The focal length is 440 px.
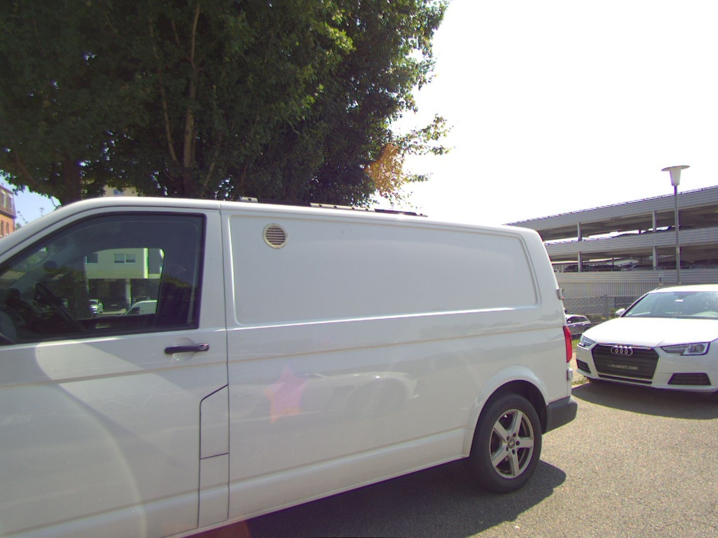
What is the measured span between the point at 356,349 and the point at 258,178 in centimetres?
426

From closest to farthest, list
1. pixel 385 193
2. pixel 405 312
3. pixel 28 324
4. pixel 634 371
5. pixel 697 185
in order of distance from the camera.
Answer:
pixel 28 324 < pixel 405 312 < pixel 634 371 < pixel 385 193 < pixel 697 185

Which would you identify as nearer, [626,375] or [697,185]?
[626,375]

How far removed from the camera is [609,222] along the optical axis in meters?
47.5

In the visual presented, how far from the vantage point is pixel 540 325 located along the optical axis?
353cm

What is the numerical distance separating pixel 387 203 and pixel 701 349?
4.93 meters

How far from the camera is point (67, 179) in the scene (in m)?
5.21

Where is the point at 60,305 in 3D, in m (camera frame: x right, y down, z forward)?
(-1.31, 0.15, 1.93)

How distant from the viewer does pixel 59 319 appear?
6.32ft

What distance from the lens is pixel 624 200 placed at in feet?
137

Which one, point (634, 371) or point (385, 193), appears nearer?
point (634, 371)

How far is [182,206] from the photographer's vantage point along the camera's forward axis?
233 inches

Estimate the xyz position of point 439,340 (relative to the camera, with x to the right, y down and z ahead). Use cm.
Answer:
(54, 46, 299)

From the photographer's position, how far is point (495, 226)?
58.8 meters

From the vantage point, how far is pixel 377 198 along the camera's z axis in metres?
7.82

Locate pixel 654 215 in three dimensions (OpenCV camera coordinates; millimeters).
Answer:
(28722, -4997, 43111)

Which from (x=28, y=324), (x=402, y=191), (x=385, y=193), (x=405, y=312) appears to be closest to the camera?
(x=28, y=324)

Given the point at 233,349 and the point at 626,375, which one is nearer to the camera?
the point at 233,349

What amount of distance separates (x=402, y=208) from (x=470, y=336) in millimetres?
4922

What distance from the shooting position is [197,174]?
648cm

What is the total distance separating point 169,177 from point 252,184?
111cm

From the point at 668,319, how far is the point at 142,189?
332 inches

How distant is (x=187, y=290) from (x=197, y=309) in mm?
107
